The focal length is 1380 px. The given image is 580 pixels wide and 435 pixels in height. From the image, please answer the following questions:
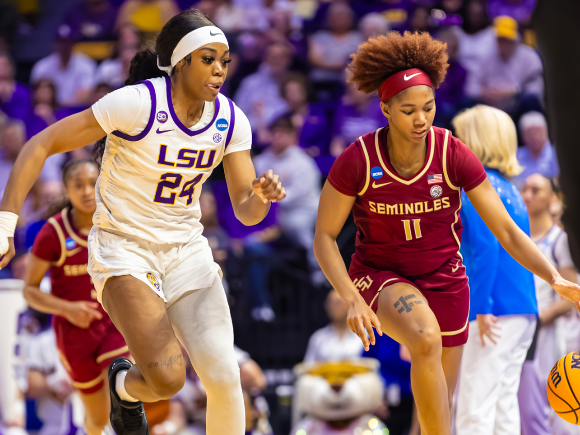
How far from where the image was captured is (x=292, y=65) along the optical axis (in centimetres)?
1778

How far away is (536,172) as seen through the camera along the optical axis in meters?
12.9

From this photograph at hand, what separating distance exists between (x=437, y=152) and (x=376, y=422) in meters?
4.23

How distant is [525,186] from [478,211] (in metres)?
4.30

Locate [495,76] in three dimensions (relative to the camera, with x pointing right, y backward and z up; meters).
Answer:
(2.39, -16.12, 1.65)

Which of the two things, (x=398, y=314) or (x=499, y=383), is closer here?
(x=398, y=314)

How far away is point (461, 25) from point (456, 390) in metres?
8.42

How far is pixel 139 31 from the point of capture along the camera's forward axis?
1807 centimetres

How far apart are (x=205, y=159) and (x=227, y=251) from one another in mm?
6581

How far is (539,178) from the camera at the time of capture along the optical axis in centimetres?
1094

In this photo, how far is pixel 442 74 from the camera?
277 inches

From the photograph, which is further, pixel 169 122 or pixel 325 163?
pixel 325 163

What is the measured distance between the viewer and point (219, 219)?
1523 cm

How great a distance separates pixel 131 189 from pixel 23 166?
0.65 metres

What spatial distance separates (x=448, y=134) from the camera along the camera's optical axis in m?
6.98

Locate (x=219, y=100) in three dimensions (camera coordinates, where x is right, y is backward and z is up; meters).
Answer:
(-0.36, -7.08, 0.60)

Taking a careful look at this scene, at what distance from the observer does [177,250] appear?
22.5 ft

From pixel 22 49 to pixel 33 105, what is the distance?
2921 mm

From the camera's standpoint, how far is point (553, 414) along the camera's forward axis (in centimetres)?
1025

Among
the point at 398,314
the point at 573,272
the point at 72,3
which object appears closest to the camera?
the point at 398,314

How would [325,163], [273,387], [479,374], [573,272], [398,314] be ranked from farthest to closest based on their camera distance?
1. [325,163]
2. [273,387]
3. [573,272]
4. [479,374]
5. [398,314]

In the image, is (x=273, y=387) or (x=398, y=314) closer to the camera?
(x=398, y=314)

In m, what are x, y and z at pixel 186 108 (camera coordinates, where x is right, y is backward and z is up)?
(-0.51, -6.78, 0.53)
